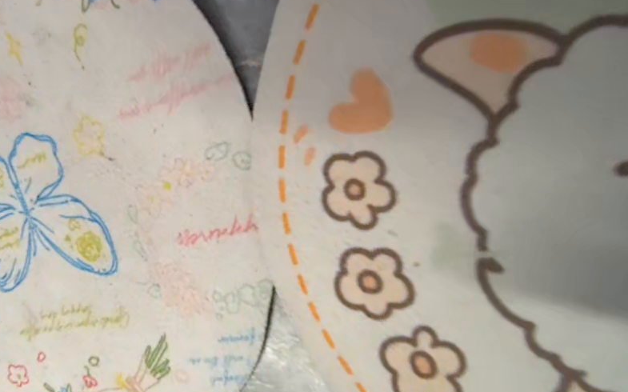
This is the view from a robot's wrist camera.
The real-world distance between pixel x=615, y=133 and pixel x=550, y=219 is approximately 0.019 metres.
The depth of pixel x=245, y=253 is 0.148 metres.
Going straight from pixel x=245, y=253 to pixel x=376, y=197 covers 0.039 metres.
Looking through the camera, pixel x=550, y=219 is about 0.127 metres away.
